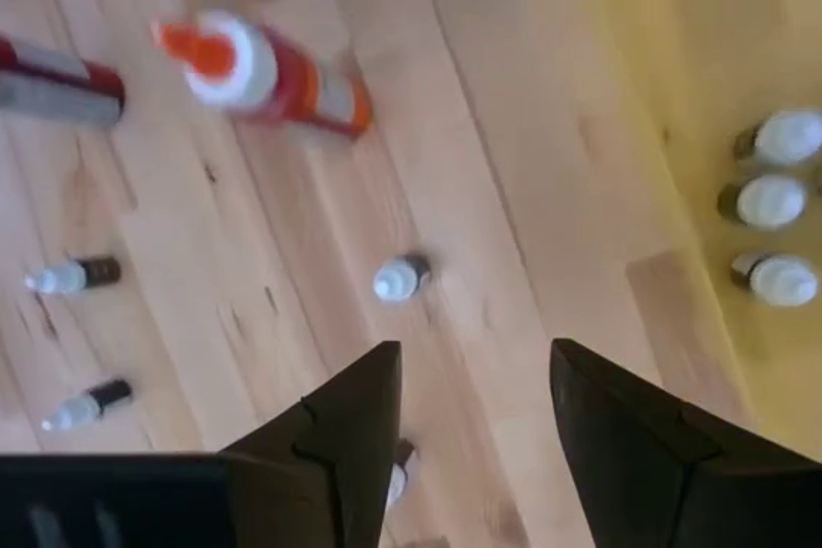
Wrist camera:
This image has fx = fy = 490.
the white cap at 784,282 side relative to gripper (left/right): right
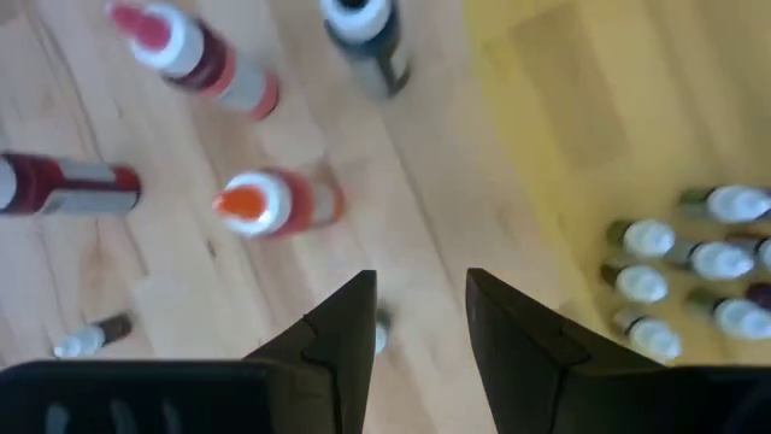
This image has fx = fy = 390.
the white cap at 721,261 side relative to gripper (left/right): right
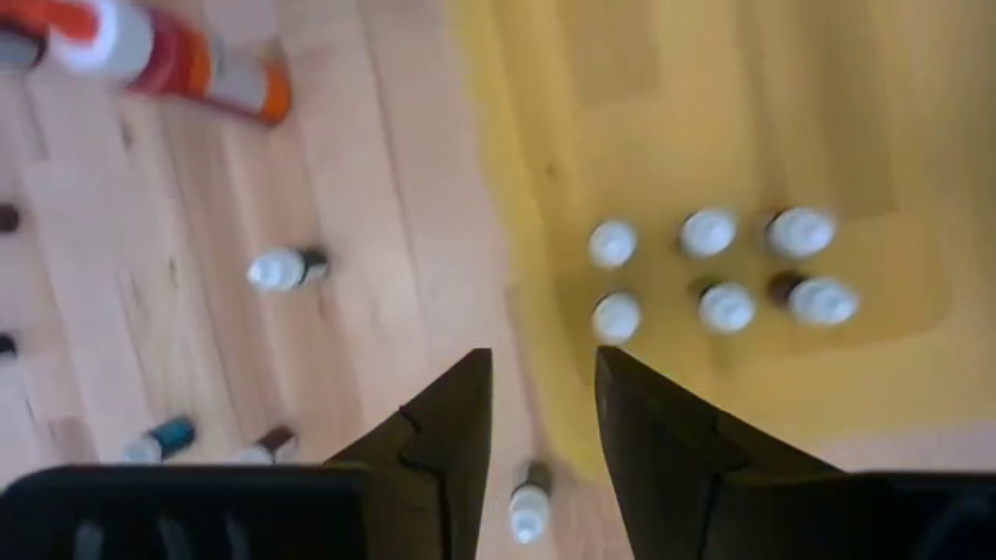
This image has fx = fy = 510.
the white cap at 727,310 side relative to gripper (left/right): right
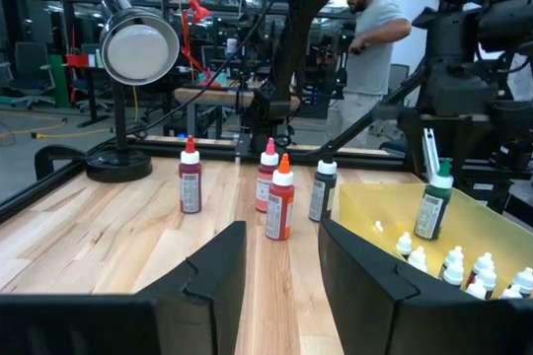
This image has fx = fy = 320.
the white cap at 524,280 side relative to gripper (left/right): right
